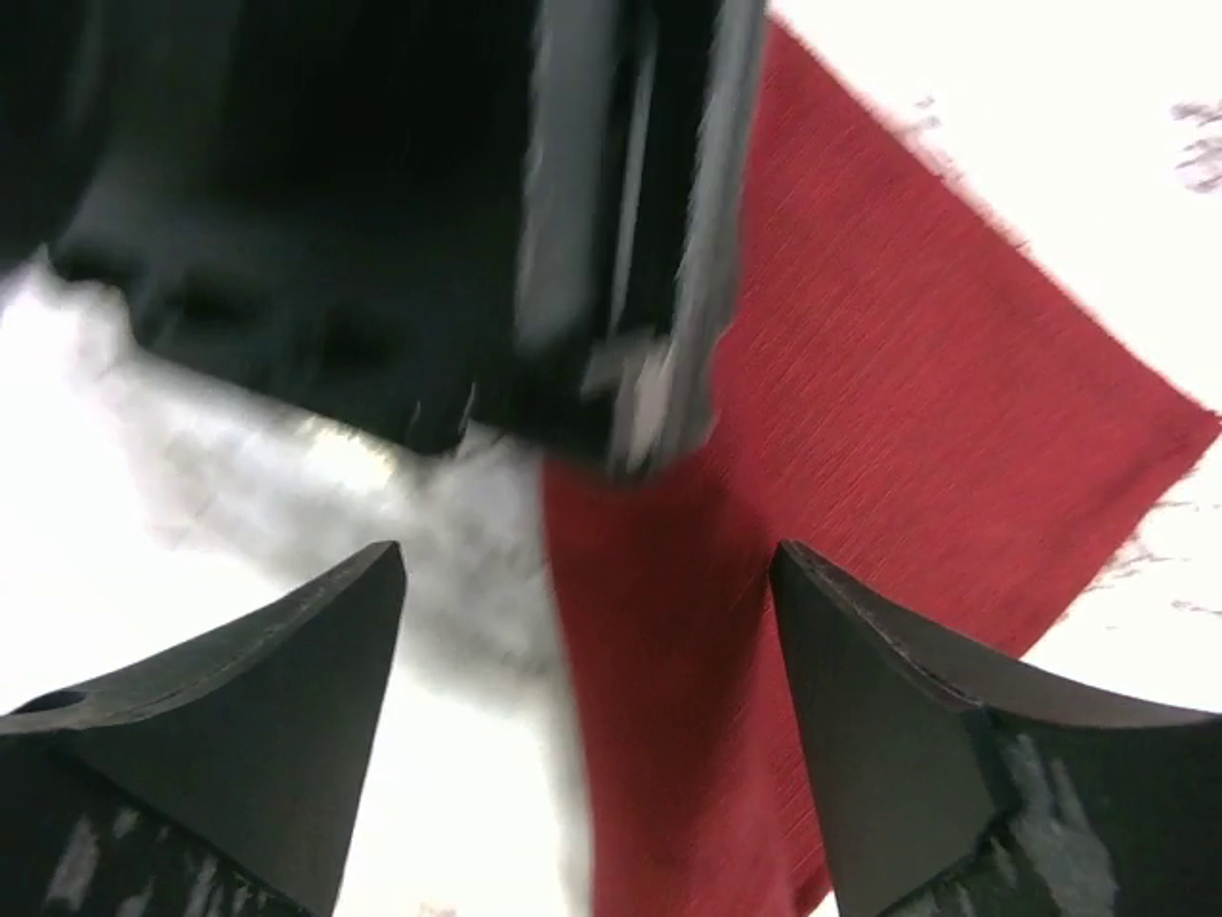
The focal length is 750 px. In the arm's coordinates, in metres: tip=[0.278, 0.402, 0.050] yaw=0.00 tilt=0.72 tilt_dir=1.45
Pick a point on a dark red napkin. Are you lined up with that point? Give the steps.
Dark red napkin: at (930, 421)
Going straight down, the gripper lands at: (577, 523)
Offset right in the picture: about 0.088 m
Offset up in the picture: about 0.022 m
Picture right, in the arm's axes = (cos(yaw), sin(yaw)) = (cos(0.00), sin(0.00)) = (1.000, 0.000)
Picture up, in the arm's axes = (-sin(yaw), cos(yaw)) = (0.000, 1.000)
Move = offset right * picture right + offset up * picture up = 0.088 * (1.000, 0.000) + 0.022 * (0.000, 1.000) = (0.088, 0.022) m
Goal = tip + move = (0.278, 0.402) + (0.088, 0.022) = (0.366, 0.424) m
Distance to move = sqrt(0.088^2 + 0.022^2) = 0.091 m
Lined up (within 0.02 m)? 0.091 >= 0.02, so no
